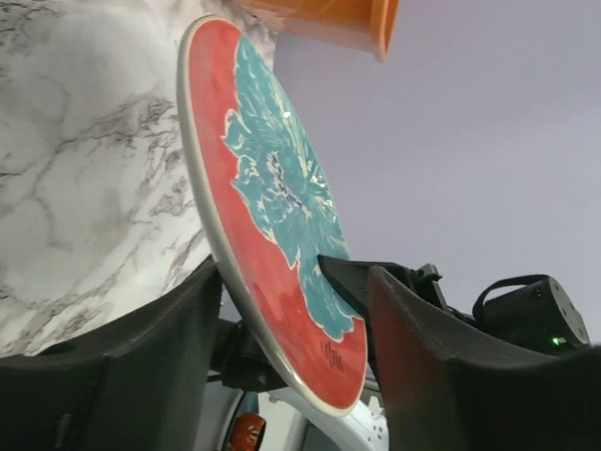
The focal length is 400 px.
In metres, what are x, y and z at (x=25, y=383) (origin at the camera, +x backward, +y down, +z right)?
(-0.047, 0.019, -0.032)

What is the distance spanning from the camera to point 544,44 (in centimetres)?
55.3

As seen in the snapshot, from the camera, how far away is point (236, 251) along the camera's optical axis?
13.6 centimetres

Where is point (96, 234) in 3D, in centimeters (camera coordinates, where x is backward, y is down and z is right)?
(-29.6, 0.6, -15.2)

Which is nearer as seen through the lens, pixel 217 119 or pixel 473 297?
pixel 217 119

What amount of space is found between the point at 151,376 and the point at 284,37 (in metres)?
0.635

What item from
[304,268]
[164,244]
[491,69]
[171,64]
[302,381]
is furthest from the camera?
[491,69]

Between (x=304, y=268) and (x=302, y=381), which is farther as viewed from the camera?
(x=304, y=268)

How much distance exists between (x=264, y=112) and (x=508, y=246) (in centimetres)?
56.3

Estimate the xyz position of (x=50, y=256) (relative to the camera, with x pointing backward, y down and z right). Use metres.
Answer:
(-0.258, 0.020, -0.162)

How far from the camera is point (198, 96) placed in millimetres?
150

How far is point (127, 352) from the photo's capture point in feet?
0.237

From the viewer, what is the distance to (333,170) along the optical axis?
2.262 feet

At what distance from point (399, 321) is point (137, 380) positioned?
58mm

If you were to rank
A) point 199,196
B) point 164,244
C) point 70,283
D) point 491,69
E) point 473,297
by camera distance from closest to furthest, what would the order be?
point 199,196
point 70,283
point 164,244
point 491,69
point 473,297

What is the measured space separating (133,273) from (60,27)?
0.207 metres

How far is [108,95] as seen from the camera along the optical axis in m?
0.273

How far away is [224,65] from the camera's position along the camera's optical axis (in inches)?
8.10

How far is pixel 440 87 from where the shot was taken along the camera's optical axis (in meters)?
0.605

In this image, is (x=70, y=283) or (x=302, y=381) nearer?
(x=302, y=381)

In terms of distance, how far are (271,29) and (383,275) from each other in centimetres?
53.1

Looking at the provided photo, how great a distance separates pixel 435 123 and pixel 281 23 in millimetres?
319

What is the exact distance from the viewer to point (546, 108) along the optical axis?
22.78 inches
